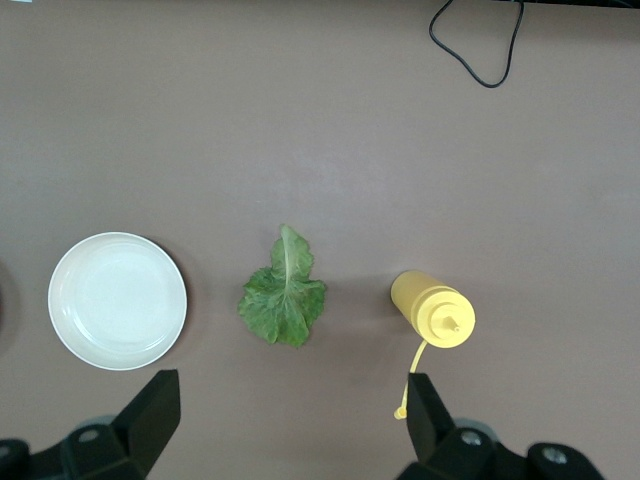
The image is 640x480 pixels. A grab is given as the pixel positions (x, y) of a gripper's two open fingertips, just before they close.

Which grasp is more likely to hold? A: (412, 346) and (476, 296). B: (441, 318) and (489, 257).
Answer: A

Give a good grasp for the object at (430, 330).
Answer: [[416, 344], [463, 285]]

